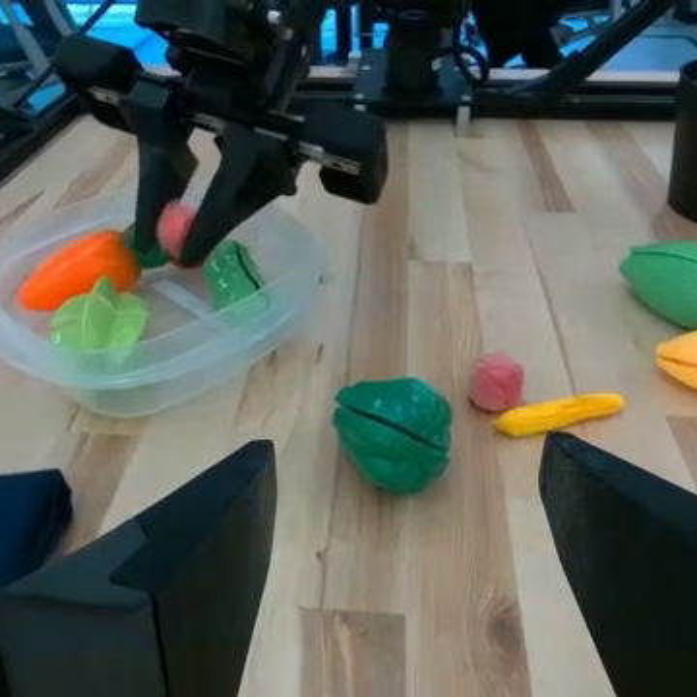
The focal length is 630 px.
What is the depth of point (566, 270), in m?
0.425
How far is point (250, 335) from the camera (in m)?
0.302
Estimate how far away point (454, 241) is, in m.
0.456
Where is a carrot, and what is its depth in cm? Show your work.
Pixel: (97, 258)
Edge pixels: (22, 286), (132, 255)
Apparent size = sqrt((132 - 22)**2 + (286 - 255)**2) = 114 px
Actual size ~ 6.5 cm
Distance from the camera = focal length * actual size / apparent size = 630 * 6.5 / 114 = 35.9 cm
